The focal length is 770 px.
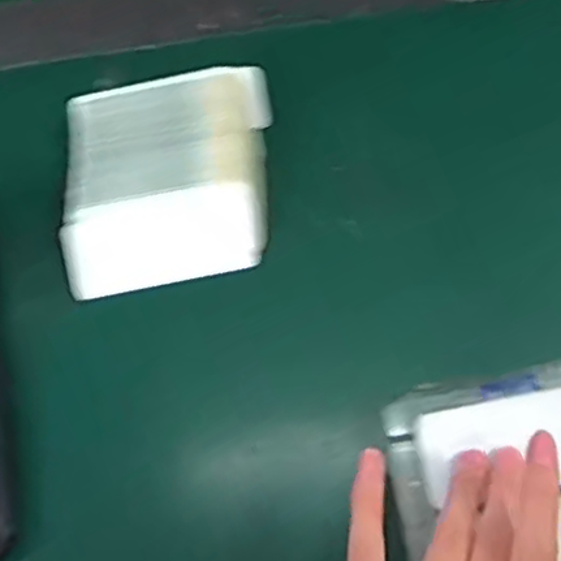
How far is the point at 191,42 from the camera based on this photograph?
413mm

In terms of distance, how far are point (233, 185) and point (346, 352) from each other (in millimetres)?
94

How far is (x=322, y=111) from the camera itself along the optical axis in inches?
15.33

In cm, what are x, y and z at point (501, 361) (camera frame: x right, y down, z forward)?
(10.5, 3.8, 36.5)

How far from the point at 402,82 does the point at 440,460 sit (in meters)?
0.18

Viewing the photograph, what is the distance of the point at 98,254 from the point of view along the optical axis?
375mm

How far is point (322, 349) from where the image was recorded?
1.221 feet

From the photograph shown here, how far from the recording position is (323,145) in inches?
15.16

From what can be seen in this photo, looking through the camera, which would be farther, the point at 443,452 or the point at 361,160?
the point at 361,160

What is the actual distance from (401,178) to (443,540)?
17.0 cm

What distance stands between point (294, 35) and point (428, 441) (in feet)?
0.72

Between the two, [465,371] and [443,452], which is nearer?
[443,452]

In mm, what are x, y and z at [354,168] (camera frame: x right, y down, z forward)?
(37, -56, 382)

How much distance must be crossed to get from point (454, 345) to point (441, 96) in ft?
0.41

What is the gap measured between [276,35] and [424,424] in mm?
216

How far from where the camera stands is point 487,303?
36.8cm

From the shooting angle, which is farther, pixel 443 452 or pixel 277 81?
pixel 277 81

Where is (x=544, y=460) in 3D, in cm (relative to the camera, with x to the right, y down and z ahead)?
(9.1, 6.1, 27.0)

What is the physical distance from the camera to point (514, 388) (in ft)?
1.06

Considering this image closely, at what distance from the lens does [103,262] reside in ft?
1.23

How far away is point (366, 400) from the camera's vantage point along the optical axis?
363 millimetres
